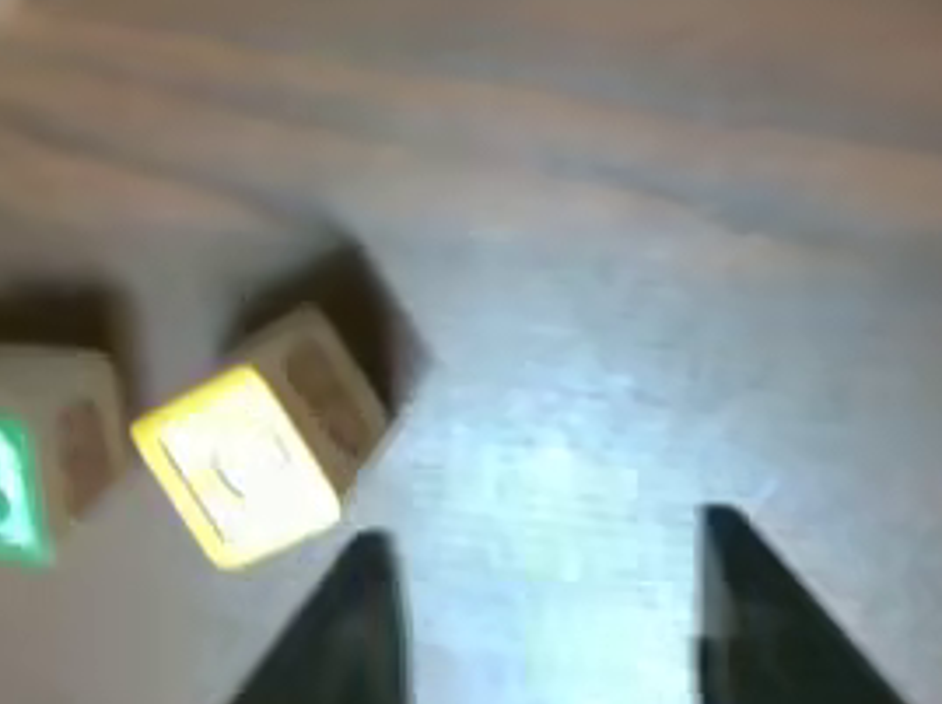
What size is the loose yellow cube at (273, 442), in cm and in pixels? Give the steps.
Physical span ~ 4.1 cm
Edges: (176, 505), (368, 382)
Span in pixels = sqrt((368 - 176)**2 + (505 - 382)**2) = 228 px
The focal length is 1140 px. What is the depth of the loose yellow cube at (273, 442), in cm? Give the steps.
Depth = focal length * physical span / span in pixels = 1140 * 4.1 / 228 = 20.5 cm
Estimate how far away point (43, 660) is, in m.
0.262
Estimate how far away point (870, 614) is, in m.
0.212
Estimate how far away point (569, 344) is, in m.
0.212
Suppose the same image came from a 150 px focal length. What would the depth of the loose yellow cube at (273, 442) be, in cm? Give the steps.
Depth = focal length * physical span / span in pixels = 150 * 4.1 / 228 = 2.7 cm
